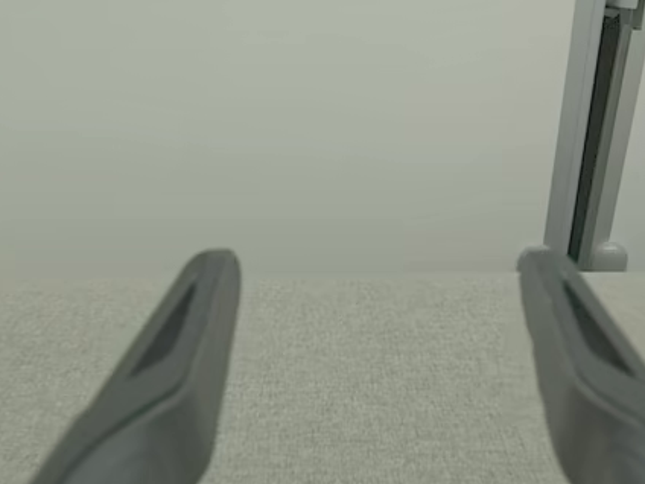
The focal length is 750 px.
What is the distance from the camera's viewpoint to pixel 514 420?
1.057 feet

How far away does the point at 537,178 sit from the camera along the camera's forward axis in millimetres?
744

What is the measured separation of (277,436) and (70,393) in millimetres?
103

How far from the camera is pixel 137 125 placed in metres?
0.727

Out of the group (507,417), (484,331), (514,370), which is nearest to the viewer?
(507,417)

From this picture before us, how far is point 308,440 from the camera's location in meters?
0.316

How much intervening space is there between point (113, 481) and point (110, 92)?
684 mm

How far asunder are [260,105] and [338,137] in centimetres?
8.0

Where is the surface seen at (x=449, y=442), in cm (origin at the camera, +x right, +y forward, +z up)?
(5.3, 31.1, -8.4)

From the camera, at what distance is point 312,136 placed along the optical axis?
28.68 inches

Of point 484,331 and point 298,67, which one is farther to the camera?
point 298,67

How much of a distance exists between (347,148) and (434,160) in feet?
0.287

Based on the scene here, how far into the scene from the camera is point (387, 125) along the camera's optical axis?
28.42 inches

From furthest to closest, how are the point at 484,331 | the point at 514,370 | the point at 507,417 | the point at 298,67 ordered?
the point at 298,67 → the point at 484,331 → the point at 514,370 → the point at 507,417

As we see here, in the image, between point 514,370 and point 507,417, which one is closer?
point 507,417

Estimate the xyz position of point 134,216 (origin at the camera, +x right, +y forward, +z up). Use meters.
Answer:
(-0.187, 0.768, 0.025)

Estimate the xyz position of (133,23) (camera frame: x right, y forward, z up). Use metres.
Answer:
(-0.170, 0.685, 0.197)

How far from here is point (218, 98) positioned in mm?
714

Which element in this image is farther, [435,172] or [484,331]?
[435,172]

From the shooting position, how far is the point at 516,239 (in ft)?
2.525

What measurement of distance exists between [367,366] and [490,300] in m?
0.103

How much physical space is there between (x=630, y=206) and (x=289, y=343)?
527 millimetres

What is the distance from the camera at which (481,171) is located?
0.742 m
